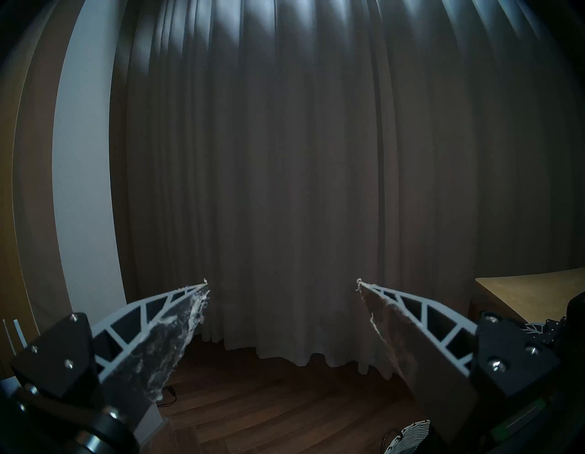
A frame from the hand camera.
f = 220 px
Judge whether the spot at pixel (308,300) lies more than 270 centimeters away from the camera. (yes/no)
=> no
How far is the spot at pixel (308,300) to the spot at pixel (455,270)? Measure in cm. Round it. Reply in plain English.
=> Straight-line distance, the spot at pixel (308,300) to the spot at pixel (455,270): 79 centimeters.
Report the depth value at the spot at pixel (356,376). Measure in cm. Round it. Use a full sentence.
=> The depth of the spot at pixel (356,376) is 117 centimeters.
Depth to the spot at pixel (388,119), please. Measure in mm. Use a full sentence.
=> The spot at pixel (388,119) has a depth from the camera of 1002 millimeters.
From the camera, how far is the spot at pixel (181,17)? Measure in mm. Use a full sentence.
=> Relative to the camera, the spot at pixel (181,17) sits at a depth of 1269 millimeters.
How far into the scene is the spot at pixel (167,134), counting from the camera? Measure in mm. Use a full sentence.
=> The z-distance from the camera to the spot at pixel (167,134) is 1378 millimeters.
